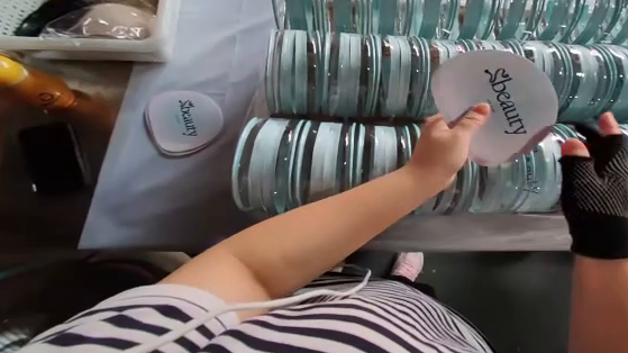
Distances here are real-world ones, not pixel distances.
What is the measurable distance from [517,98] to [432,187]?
0.15 metres

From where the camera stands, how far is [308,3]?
0.48 metres

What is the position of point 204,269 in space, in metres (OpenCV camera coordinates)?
(-0.080, 0.093, 0.310)

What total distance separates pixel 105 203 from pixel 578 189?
714mm

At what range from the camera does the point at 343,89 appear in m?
0.45

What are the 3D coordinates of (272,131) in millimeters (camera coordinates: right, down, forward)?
(-46, -71, 431)

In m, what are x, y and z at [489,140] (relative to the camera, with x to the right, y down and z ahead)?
(0.184, -0.049, 0.342)

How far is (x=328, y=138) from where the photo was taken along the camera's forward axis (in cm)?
42.4

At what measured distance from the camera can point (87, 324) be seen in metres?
0.23

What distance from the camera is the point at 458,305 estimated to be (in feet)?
4.44

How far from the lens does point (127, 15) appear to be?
645 millimetres

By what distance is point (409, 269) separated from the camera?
1268mm

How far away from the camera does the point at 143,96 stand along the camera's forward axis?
2.405ft

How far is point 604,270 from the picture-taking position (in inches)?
10.27
